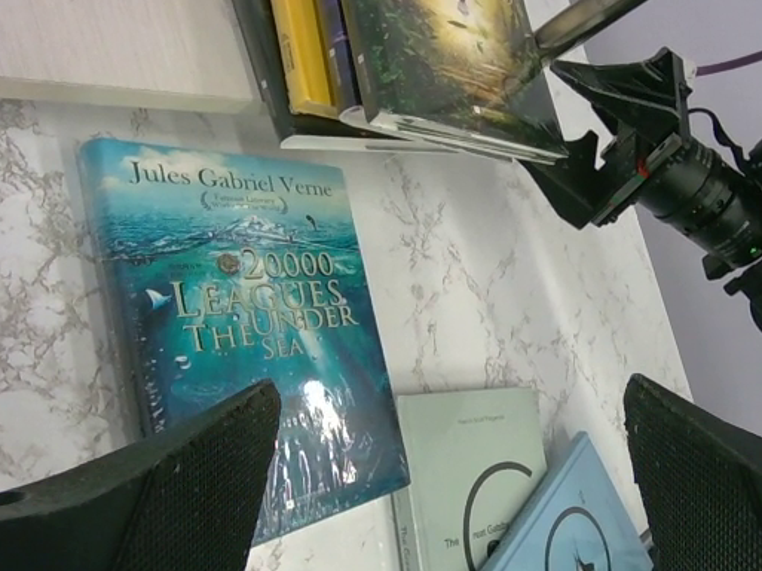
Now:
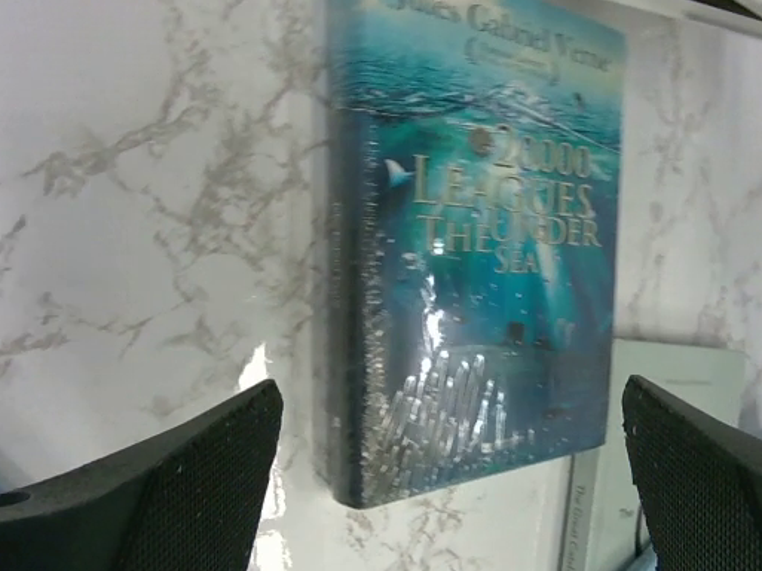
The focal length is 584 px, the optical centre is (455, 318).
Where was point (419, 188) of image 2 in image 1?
[179, 306]
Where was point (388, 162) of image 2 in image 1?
[148, 291]
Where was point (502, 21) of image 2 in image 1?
[229, 176]
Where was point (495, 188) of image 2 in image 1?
[249, 295]
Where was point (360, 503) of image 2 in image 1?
out of view
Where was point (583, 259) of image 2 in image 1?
[344, 336]
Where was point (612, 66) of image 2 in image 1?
[335, 191]
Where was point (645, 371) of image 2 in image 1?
[435, 417]
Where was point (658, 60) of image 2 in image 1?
[387, 180]
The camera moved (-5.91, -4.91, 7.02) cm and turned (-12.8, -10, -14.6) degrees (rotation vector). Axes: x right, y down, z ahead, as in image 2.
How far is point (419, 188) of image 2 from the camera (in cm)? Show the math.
In image 1: (179, 306)
Lens distortion: small
Without the rotation = (179, 306) rotated by (12.8, 10, 14.6) degrees = (314, 123)
Disparity in x = 314 - 419 = -105 px
Pixels from centre = 314 - 455 = -141 px
Depth = (focal length * move right - pixels from centre * move ahead) / disparity = (584 * (-5.91) - (-141) * 7.02) / (-105) = (-3451.44 - (-989.82)) / (-105) = -2461.62 / (-105) = 23.4 cm
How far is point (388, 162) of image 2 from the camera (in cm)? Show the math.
In image 1: (148, 291)
Lens distortion: small
Without the rotation = (148, 291) rotated by (12.8, 10, 14.6) degrees = (289, 101)
Disparity in x = 289 - 388 = -99 px
Pixels from centre = 289 - 455 = -166 px
Depth = (focal length * move right - pixels from centre * move ahead) / disparity = (584 * (-5.91) - (-166) * 7.02) / (-99) = (-3451.44 - (-1165.32)) / (-99) = -2286.12 / (-99) = 23.1 cm
